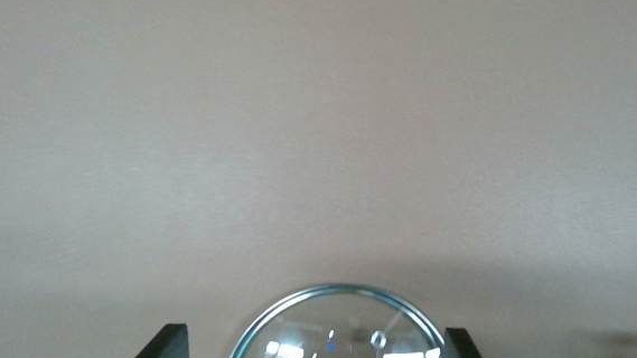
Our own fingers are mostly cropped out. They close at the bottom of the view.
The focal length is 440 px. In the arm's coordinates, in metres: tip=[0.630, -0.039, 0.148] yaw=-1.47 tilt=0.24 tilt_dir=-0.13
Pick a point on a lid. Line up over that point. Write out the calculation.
Lid: at (342, 357)
Going straight down, the gripper lands at: (319, 304)
Offset right in the image: about 0.015 m
Offset up in the image: about -0.038 m
Image right, in the arm's axes = (cos(yaw), sin(yaw)) = (cos(-1.47), sin(-1.47)) = (0.101, -0.995)
Image up, in the arm's axes = (-sin(yaw), cos(yaw)) = (0.995, 0.101)
Move = offset right * image right + offset up * image up = 0.015 * (0.101, -0.995) + (-0.038) * (0.995, 0.101) = (-0.036, -0.019) m
Goal = tip + move = (0.630, -0.039) + (-0.036, -0.019) = (0.594, -0.058) m
Distance to move = sqrt((-0.036)^2 + (-0.019)^2) = 0.041 m
Lined up to begin with (within 0.02 m)? 0.041 >= 0.02, so no
